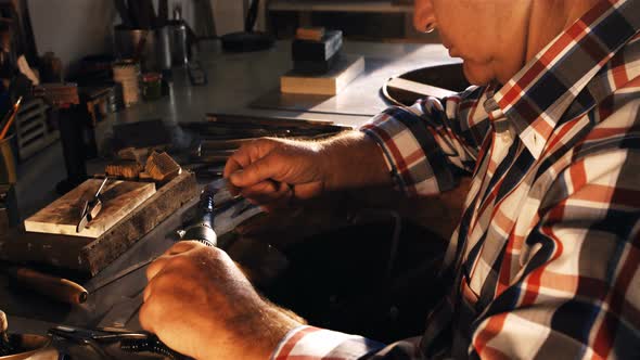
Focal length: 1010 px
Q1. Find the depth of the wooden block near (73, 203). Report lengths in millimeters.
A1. 1158 millimeters.

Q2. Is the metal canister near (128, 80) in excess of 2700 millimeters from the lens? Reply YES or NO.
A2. NO.

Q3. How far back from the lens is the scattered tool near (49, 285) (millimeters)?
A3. 1055 millimeters.

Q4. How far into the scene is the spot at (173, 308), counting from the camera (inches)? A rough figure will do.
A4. 39 inches.

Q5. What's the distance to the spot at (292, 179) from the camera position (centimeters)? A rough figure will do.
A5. 127 centimeters.

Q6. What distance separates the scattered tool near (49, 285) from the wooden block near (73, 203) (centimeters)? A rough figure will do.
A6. 13 centimeters.

